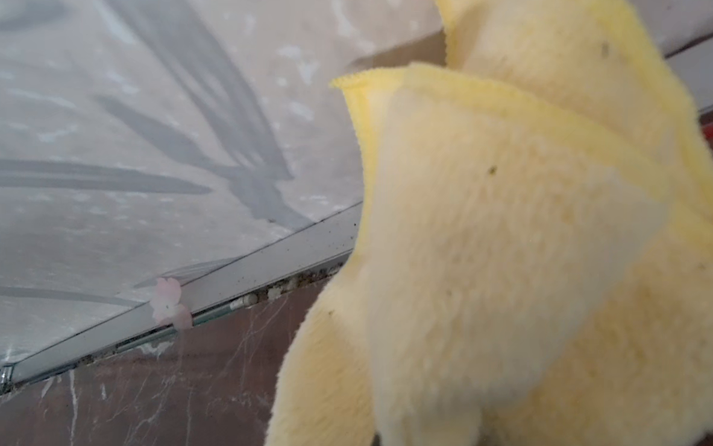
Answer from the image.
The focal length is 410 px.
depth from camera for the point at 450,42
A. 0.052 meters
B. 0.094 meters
B
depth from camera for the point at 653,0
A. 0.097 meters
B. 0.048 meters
A
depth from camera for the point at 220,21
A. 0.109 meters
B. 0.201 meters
A
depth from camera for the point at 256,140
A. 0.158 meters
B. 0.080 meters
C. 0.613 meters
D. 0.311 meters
A
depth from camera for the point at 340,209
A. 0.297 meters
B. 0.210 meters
B
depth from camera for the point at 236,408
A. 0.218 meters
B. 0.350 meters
A
